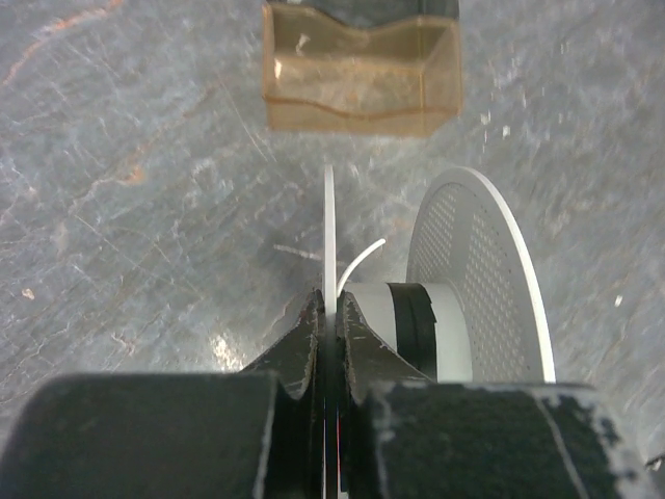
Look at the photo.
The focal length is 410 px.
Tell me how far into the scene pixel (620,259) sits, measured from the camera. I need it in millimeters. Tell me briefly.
The distance between the lens and pixel (620,259) is 410 millimeters.
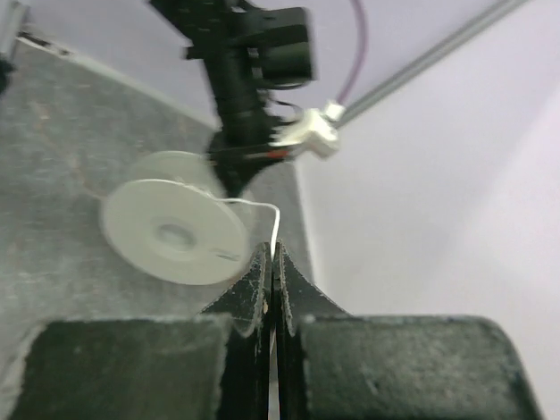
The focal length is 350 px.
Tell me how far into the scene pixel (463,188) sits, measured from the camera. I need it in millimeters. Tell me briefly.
The distance between the lens and pixel (463,188) is 727 millimeters.
